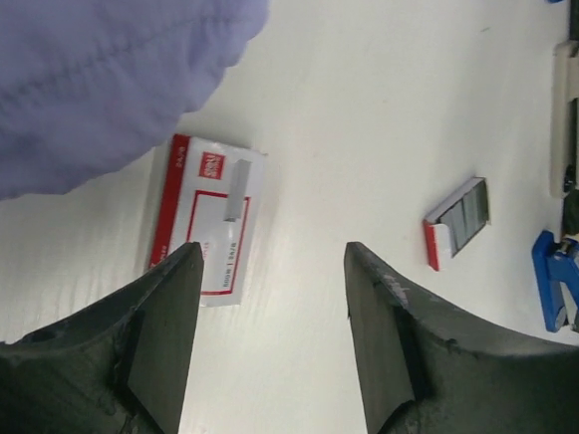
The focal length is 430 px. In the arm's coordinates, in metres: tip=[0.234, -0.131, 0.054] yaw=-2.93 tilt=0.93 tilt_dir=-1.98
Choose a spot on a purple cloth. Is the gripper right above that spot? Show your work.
Purple cloth: pixel (34, 61)
Spot straight below the gripper: (206, 225)
Error right in the picture ≈ -0.072 m
Error up in the picture ≈ 0.055 m
Picture right, in the arm's axes = (cos(yaw), sin(yaw)) = (cos(-2.93), sin(-2.93)) = (-0.978, -0.210)
Picture up, in the arm's axes = (-sin(yaw), cos(yaw)) = (0.210, -0.978)
Move = error right × picture right + error up × picture up = -0.072 × (-0.978, -0.210) + 0.055 × (0.210, -0.978) = (0.082, -0.039) m
Target = tip + move = (0.234, -0.131) + (0.082, -0.039) = (0.316, -0.170) m
Distance to move = √(0.082² + (-0.039)²) = 0.091 m
Lined up (within 0.02 m)? 0.091 ≥ 0.02, so no
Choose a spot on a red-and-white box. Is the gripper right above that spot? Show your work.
Red-and-white box: pixel (216, 170)
Spot straight below the gripper: (206, 225)
Error right in the picture ≈ 0.004 m
Error up in the picture ≈ 0.024 m
Picture right, in the arm's axes = (cos(yaw), sin(yaw)) = (cos(-2.93), sin(-2.93)) = (-0.978, -0.210)
Picture up, in the arm's axes = (-sin(yaw), cos(yaw)) = (0.210, -0.978)
Move = error right × picture right + error up × picture up = 0.004 × (-0.978, -0.210) + 0.024 × (0.210, -0.978) = (0.001, -0.024) m
Target = tip + move = (0.234, -0.131) + (0.001, -0.024) = (0.235, -0.155) m
Distance to move = √(0.001² + (-0.024)²) = 0.024 m
Lined up (within 0.02 m)? 0.024 ≥ 0.02, so no
